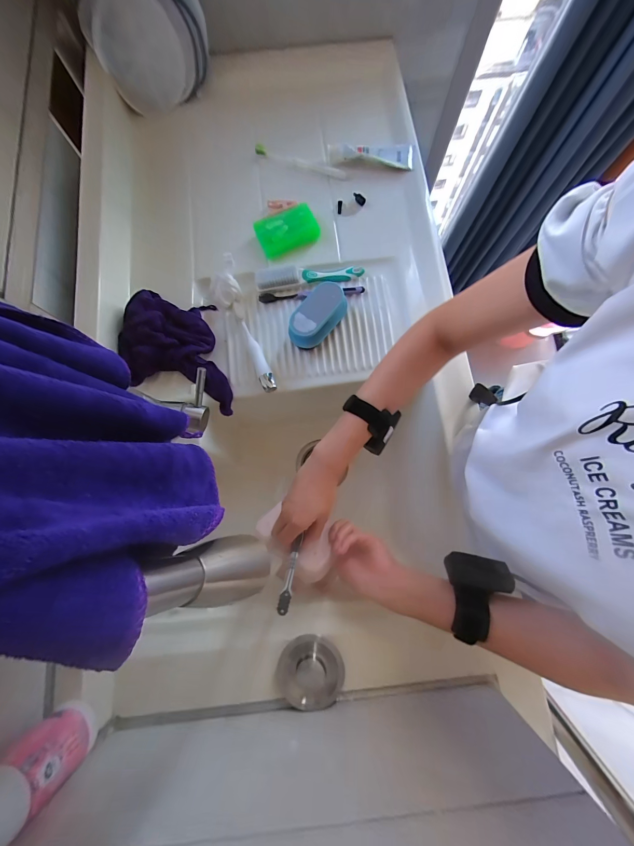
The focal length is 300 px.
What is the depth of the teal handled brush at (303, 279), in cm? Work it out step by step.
Edges: (255, 284), (363, 268)
Physical size across the line of sight ≈ 18.8 cm
Size in the image = sqrt((363 - 255)^2 + (284 - 268)^2) = 109 px
Depth = focal length * physical size / size in the image = 300 * 18.8 / 109 = 51.7 cm
